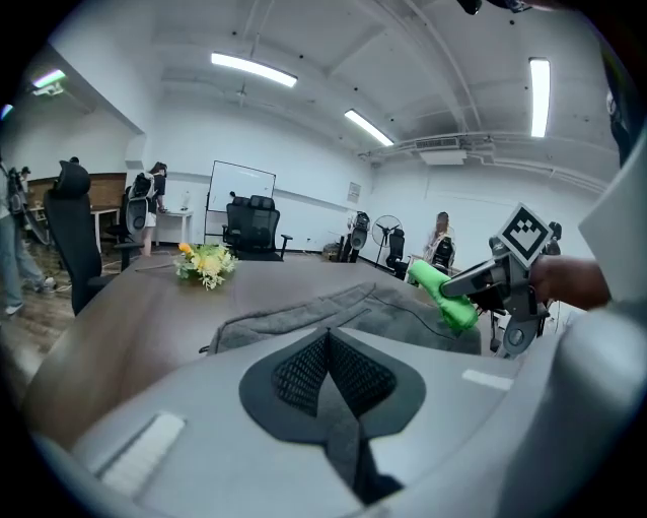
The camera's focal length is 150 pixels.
Input: What's the distance between the surface at 411,225 and the backpack @ 334,314? Give it in meters.
Output: 3.935 meters
Input: How far does the camera sit from the surface at 267,315? Give it in meters.
Output: 0.249 meters
Input: Is distance camera to the surface at 287,273 smaller than 0.9 meters? Reply YES or NO.
Output: YES
Input: What's the camera depth reading for the cloth @ 458,313? Give it in meters.
Output: 0.190 meters
Input: distance from camera to the backpack @ 334,314? Give it in meters.
Output: 0.304 meters
Input: How far from the camera would you say the surface at 416,182 is? Give it in meters.
Output: 3.260 meters
Input: Let me know the depth of the surface at 257,156. Give it in meters.
Output: 2.633 meters
Input: I want to know how far the surface at 257,156 is from the cloth @ 458,313. Give it in meters.
Output: 3.631 meters
